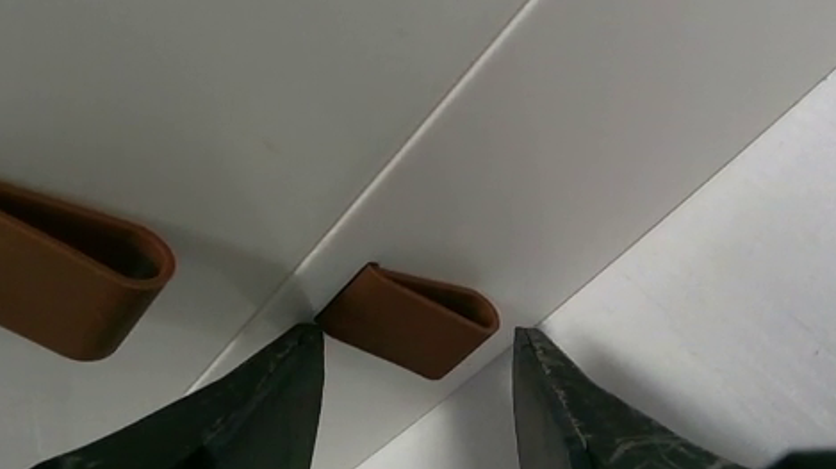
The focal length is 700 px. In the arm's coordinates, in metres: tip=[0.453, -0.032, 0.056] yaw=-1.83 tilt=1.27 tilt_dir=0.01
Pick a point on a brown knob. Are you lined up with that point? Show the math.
Brown knob: pixel (66, 275)
Spot straight below the gripper: (414, 338)
Gap right in the image ≈ 0.003 m
Gap up in the image ≈ -0.002 m
Image right, in the arm's axes = (cos(yaw), sin(yaw)) = (cos(-1.83), sin(-1.83)) = (-0.256, -0.967)
Image up, in the arm's axes = (-sin(yaw), cos(yaw)) = (0.967, -0.256)
Move = gap right × image right + gap up × image up = 0.003 × (-0.256, -0.967) + (-0.002) × (0.967, -0.256) = (-0.003, -0.002) m
Goal = tip + move = (0.453, -0.032) + (-0.003, -0.002) = (0.450, -0.034) m
Length of the move = √((-0.003)² + (-0.002)²) = 0.004 m
Lined up (within 0.02 m)? 0.004 < 0.02, so yes
